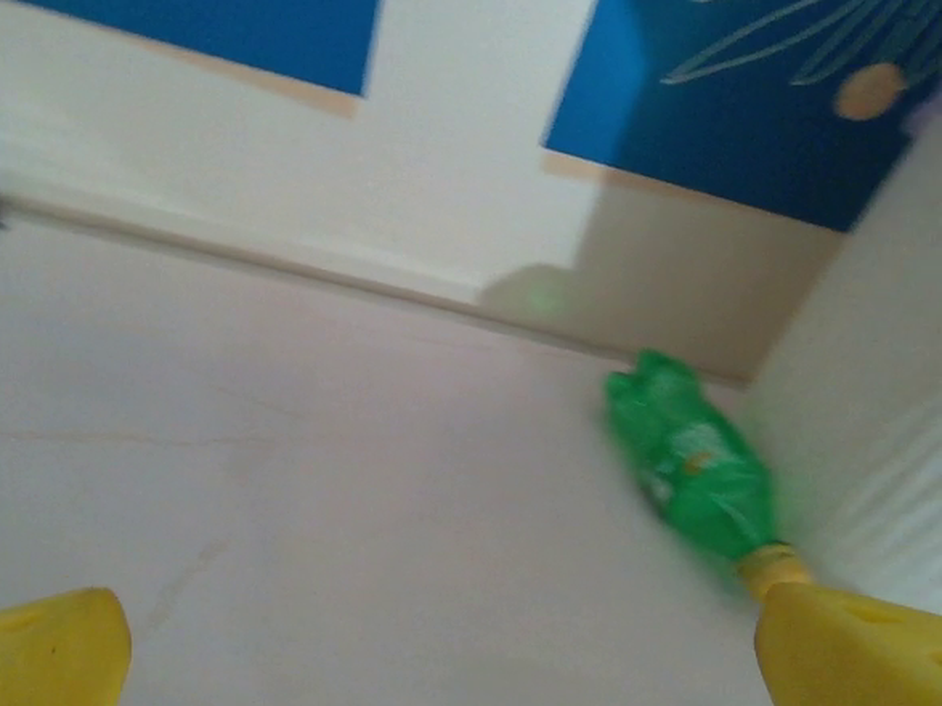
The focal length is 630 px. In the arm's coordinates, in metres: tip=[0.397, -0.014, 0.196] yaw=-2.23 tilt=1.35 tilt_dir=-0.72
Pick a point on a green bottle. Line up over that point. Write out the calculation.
Green bottle: pixel (708, 485)
Going straight down, the gripper lands: below the picture
Offset right in the picture: about 0.184 m
Offset up in the picture: about 0.178 m
Picture right, in the arm's axes = (cos(yaw), sin(yaw)) = (cos(-2.23), sin(-2.23)) = (-0.612, -0.790)
Picture up, in the arm's axes = (-sin(yaw), cos(yaw)) = (0.790, -0.612)
Move = offset right * picture right + offset up * picture up = 0.184 * (-0.612, -0.790) + 0.178 * (0.790, -0.612) = (0.028, -0.254) m
New position = tip + move = (0.397, -0.014) + (0.028, -0.254) = (0.425, -0.268) m
Length of the move = sqrt(0.028^2 + (-0.254)^2) = 0.256 m
Lined up to begin with (within 0.02 m)? 0.256 >= 0.02, so no
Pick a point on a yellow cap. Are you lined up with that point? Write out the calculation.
Yellow cap: pixel (772, 565)
Going straight down, the gripper lands: below the picture
Offset right in the picture: about 0.211 m
Offset up in the picture: about 0.139 m
Picture right, in the arm's axes = (cos(yaw), sin(yaw)) = (cos(-2.23), sin(-2.23)) = (-0.612, -0.790)
Picture up, in the arm's axes = (-sin(yaw), cos(yaw)) = (0.790, -0.612)
Move = offset right * picture right + offset up * picture up = 0.211 * (-0.612, -0.790) + 0.139 * (0.790, -0.612) = (-0.019, -0.252) m
New position = tip + move = (0.397, -0.014) + (-0.019, -0.252) = (0.378, -0.266) m
Length of the move = sqrt((-0.019)^2 + (-0.252)^2) = 0.253 m
Lined up (within 0.02 m)? 0.253 >= 0.02, so no
